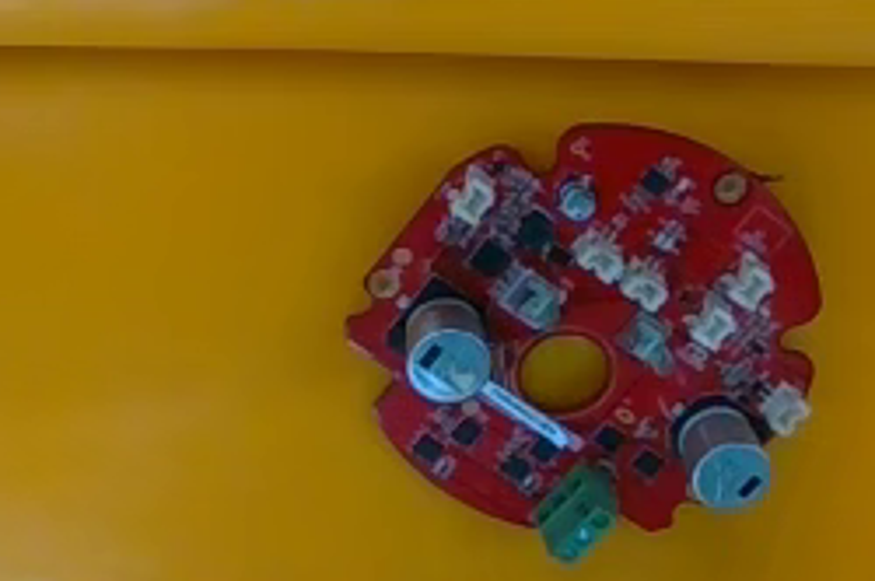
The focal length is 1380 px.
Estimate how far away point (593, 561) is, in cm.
30.6
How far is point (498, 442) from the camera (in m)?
0.289
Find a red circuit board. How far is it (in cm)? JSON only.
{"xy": [708, 229], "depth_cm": 26.7}
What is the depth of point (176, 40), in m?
0.198
